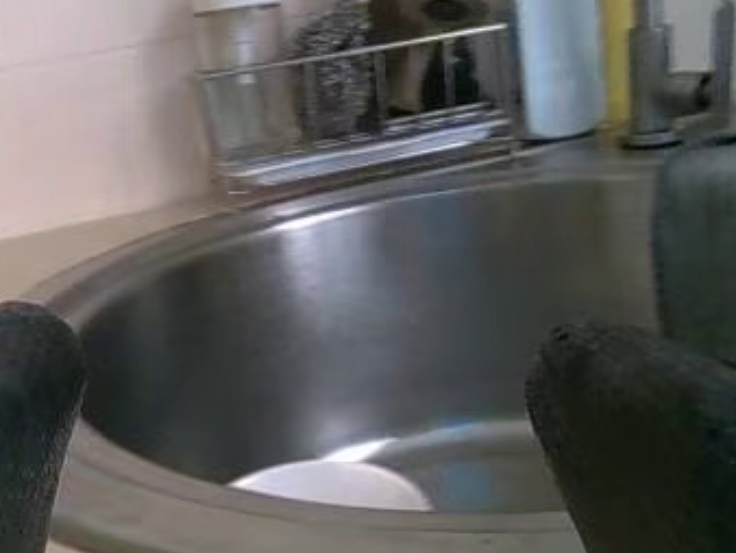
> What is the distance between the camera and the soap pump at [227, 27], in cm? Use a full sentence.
The soap pump at [227, 27] has a depth from the camera of 54.5 centimetres.
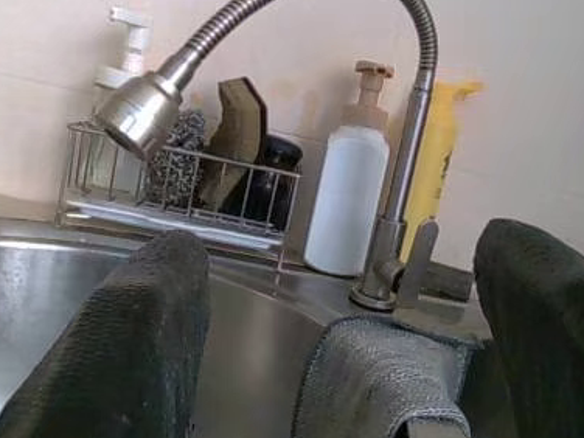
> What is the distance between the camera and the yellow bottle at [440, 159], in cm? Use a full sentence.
The yellow bottle at [440, 159] has a depth from the camera of 57.5 centimetres.
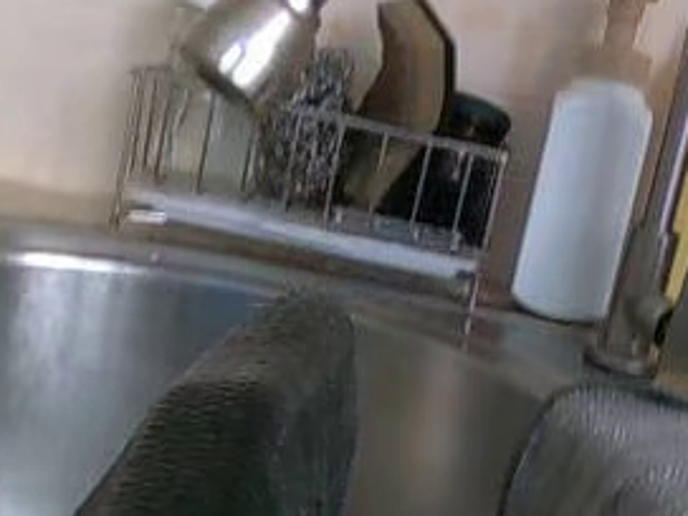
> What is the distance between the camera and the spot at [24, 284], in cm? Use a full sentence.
The spot at [24, 284] has a depth from the camera of 50.7 centimetres.
